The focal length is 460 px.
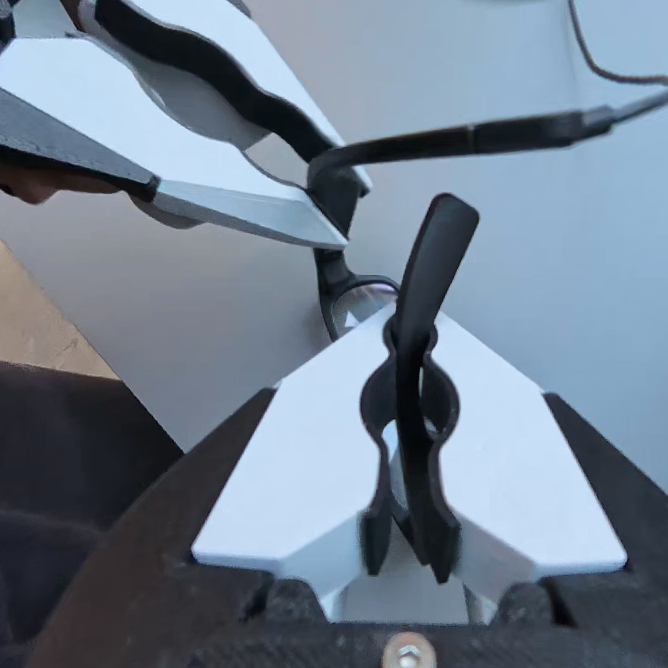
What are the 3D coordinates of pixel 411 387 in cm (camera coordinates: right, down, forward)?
(2.2, 1.4, 12.0)

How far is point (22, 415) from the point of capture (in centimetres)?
32.2

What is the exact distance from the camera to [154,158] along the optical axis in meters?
0.138

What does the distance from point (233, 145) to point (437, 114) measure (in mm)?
170

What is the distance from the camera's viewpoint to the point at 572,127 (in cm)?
9.2

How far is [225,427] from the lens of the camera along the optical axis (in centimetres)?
9.0

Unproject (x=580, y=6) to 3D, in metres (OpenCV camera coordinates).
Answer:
(0.146, -0.191, 0.251)

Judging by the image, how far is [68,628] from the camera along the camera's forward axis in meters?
0.062

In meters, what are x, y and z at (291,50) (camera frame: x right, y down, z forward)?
(-0.023, -0.189, 0.322)

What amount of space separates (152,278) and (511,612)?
30.8 centimetres

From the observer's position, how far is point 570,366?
0.686ft

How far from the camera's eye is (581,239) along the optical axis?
22.1cm

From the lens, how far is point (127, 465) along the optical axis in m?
0.360

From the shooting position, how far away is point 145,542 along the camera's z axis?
7.1cm
